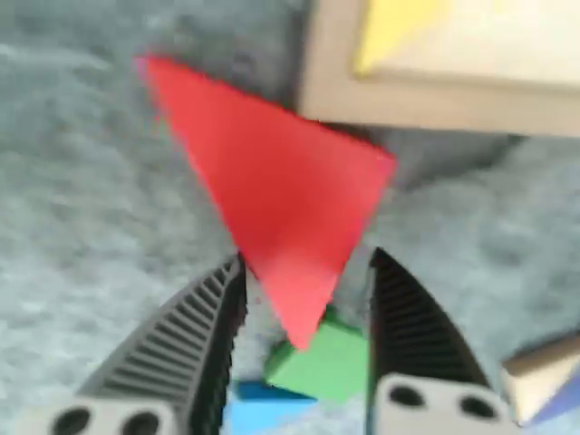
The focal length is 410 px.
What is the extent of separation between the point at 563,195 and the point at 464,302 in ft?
0.159

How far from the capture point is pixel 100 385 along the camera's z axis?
7.9cm

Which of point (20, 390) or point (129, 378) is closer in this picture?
point (129, 378)

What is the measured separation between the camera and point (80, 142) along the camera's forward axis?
3.89 inches

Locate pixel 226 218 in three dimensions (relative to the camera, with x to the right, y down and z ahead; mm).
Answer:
(-15, 2, 110)

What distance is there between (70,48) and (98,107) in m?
0.013

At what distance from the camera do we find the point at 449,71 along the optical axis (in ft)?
0.334

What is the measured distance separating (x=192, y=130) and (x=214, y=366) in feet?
0.179

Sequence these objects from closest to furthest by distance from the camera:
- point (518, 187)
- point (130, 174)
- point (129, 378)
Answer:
point (129, 378) → point (130, 174) → point (518, 187)

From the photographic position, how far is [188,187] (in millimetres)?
112

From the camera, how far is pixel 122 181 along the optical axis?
0.106 meters

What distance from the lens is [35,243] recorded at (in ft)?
0.366

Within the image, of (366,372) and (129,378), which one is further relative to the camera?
(366,372)

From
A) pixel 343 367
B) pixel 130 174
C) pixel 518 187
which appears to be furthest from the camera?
pixel 343 367

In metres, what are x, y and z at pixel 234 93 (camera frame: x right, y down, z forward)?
(-0.011, -0.028, 0.096)

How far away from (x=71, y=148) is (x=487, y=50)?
0.103 m

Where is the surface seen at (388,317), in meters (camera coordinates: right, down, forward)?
(0.025, 0.025, 0.097)

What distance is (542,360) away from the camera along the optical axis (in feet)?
0.560

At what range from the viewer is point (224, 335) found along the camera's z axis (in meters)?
0.102

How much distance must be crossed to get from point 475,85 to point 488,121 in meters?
0.010

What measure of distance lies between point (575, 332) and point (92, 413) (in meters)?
0.193

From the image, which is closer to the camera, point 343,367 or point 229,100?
point 229,100

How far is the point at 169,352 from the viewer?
0.088 m
